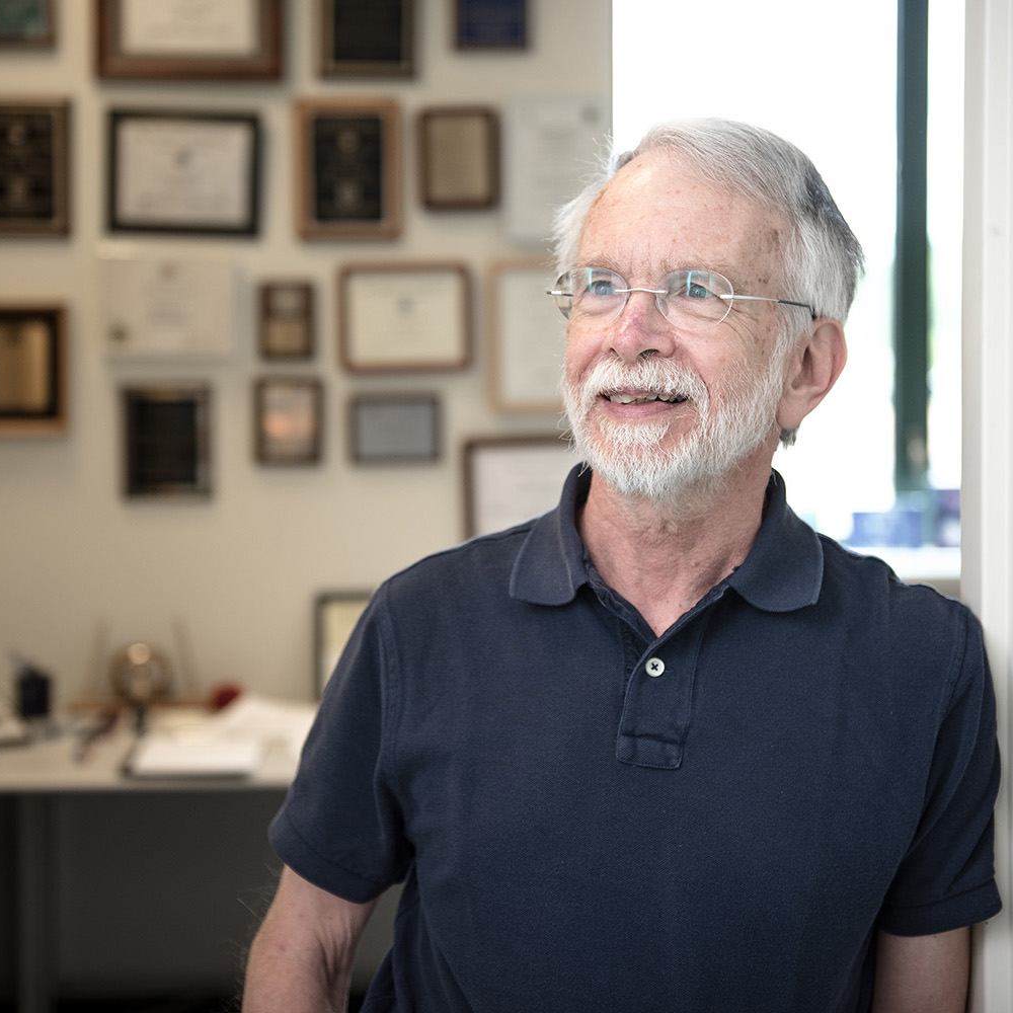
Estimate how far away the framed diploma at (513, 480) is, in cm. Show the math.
Endpoints: (463, 461), (578, 461)
Physical size ≈ 29.8 cm
Apparent size = 578 − 463 = 115 px
Focal length ≈ 1150 px
Distance = focal length × physical size ÷ apparent size = 1150 × 29.8 ÷ 115 = 298.0 cm
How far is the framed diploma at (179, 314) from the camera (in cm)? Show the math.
Endpoints: (102, 308), (240, 308)
Physical size ≈ 34.9 cm
Apparent size = 240 − 102 = 138 px
Distance = focal length × physical size ÷ apparent size = 1150 × 34.9 ÷ 138 = 290.8 cm
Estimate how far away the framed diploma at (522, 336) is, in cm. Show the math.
Endpoints: (525, 259), (527, 412)
Physical size ≈ 39.3 cm
Apparent size = √((527 − 525)² + (412 − 259)²) = 153 px
Distance = focal length × physical size ÷ apparent size = 1150 × 39.3 ÷ 153 = 295.4 cm
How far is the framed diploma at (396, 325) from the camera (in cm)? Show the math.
Endpoints: (338, 318), (471, 318)
Physical size ≈ 34.0 cm
Apparent size = 471 − 338 = 133 px
Distance = focal length × physical size ÷ apparent size = 1150 × 34.0 ÷ 133 = 294.0 cm
